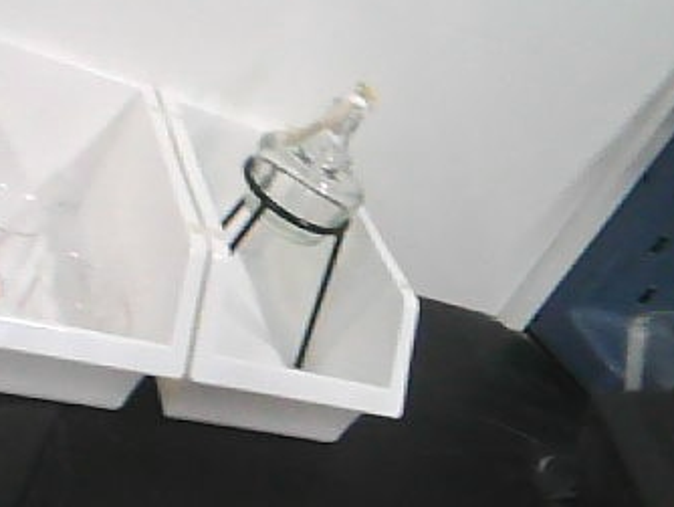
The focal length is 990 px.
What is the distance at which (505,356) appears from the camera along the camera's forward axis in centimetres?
92.9

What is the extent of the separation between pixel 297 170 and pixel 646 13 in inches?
14.23

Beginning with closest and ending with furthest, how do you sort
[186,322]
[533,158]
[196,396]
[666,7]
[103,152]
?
[186,322], [196,396], [103,152], [666,7], [533,158]

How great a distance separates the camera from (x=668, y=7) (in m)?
0.817

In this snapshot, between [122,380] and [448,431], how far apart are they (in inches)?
11.70

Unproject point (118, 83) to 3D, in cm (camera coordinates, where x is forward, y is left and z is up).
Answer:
(69.3, 15.3, 11.9)

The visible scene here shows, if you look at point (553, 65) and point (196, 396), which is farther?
point (553, 65)

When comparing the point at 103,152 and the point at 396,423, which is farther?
the point at 396,423

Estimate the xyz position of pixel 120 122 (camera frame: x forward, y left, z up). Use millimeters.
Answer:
(698, 153, 92)

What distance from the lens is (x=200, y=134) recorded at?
72.8 centimetres

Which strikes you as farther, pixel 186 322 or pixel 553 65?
pixel 553 65

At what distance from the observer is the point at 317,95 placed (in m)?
0.763

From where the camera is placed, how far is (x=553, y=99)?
84.2 centimetres

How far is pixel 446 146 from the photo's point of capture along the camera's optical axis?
83.7 centimetres

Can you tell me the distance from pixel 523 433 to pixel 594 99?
0.288 metres

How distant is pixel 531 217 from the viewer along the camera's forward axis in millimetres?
921

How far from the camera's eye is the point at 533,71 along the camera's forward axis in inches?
32.09

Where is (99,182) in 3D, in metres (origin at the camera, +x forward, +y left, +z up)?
(0.699, 0.167, 0.049)

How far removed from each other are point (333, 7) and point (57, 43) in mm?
197

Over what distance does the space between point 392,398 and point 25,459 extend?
0.562 m

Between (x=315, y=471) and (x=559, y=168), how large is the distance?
0.385m

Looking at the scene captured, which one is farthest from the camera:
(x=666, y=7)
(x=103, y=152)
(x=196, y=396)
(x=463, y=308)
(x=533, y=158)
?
(x=463, y=308)

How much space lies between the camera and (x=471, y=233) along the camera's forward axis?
0.911m
